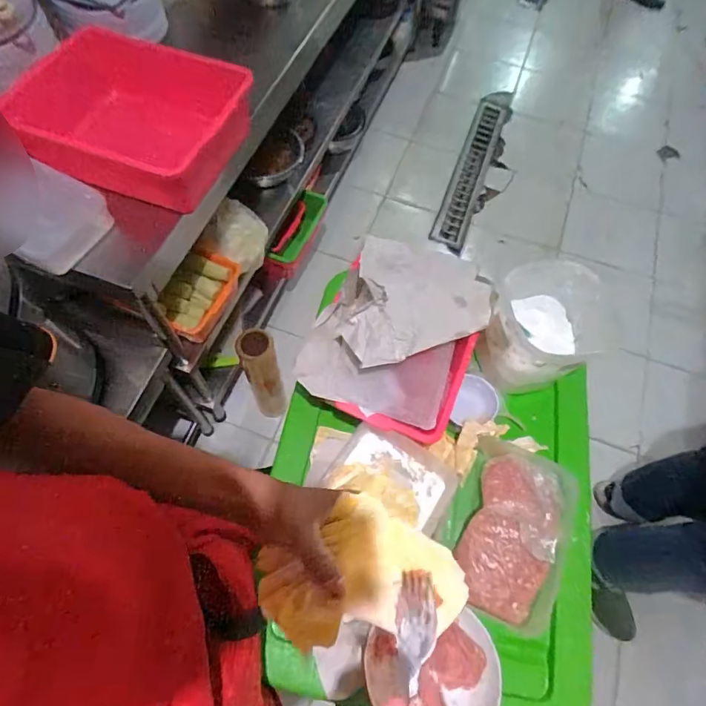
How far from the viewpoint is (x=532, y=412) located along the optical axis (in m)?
0.80

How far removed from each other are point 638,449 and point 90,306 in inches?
74.04

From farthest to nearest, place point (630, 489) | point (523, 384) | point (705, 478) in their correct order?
1. point (630, 489)
2. point (705, 478)
3. point (523, 384)

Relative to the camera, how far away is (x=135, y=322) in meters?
1.01

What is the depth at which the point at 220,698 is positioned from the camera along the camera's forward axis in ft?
1.34

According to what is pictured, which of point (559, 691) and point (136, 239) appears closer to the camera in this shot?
point (559, 691)

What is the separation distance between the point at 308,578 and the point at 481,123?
2722 millimetres

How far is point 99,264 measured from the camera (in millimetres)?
1063

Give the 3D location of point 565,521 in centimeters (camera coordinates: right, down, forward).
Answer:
(30.7, 24.3, 66.4)

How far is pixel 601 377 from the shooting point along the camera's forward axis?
188.2cm

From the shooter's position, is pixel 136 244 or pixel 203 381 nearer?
pixel 136 244

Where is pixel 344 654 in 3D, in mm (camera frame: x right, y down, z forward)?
(-11, 401, 612)

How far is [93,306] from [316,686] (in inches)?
31.92

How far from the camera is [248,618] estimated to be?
1.510ft

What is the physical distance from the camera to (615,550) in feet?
4.76

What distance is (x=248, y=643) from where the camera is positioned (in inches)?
17.83

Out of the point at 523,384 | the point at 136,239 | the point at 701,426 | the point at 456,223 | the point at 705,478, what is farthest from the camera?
the point at 456,223

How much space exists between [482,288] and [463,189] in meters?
1.78

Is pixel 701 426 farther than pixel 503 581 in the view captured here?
Yes

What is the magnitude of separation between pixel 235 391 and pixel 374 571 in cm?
132.1

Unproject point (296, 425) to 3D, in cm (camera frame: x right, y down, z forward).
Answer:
(-9.6, 12.3, 78.3)

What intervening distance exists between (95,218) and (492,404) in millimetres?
809

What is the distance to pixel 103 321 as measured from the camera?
984mm
